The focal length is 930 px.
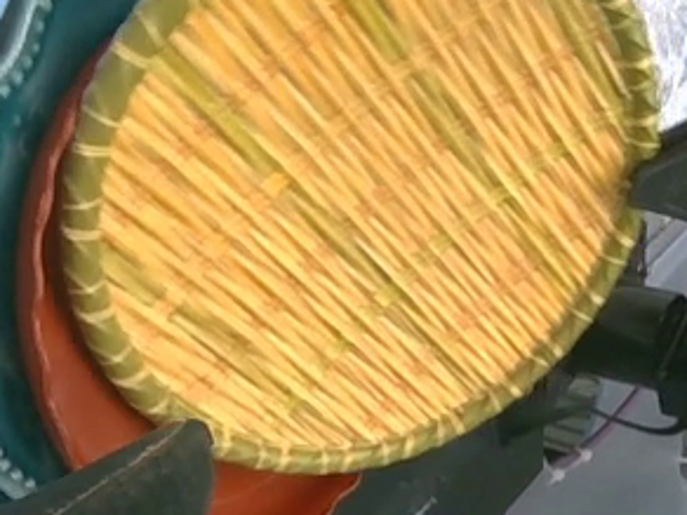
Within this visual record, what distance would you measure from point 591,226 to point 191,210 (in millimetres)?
130

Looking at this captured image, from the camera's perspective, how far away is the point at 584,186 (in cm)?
28.9

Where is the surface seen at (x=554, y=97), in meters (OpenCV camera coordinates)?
(0.062, -0.047, 0.271)

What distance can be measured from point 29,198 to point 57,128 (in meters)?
0.018

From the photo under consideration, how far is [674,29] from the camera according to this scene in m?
0.620

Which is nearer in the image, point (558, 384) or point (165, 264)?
point (165, 264)

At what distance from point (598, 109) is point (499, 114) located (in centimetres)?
3.2

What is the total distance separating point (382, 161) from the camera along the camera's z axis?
267mm

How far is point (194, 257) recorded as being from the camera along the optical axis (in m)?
0.249

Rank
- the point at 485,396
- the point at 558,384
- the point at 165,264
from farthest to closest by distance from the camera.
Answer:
the point at 558,384
the point at 485,396
the point at 165,264

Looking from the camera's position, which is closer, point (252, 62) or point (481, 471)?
point (252, 62)

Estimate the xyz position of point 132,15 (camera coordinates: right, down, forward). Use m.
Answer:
(-0.044, -0.051, 0.209)

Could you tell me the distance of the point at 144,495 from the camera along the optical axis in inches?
4.88

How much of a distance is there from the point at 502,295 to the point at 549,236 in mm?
25

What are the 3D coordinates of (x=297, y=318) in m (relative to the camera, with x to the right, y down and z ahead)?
(-0.013, 0.018, 0.274)

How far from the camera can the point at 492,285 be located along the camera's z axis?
0.297 m

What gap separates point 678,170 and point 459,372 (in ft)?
0.319

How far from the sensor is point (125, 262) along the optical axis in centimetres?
23.8

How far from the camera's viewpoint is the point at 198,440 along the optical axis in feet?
0.483

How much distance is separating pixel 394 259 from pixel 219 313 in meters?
0.056

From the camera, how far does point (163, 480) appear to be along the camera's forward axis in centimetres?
13.1

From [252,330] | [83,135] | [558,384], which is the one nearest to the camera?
[83,135]

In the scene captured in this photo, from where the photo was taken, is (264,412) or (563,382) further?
(563,382)
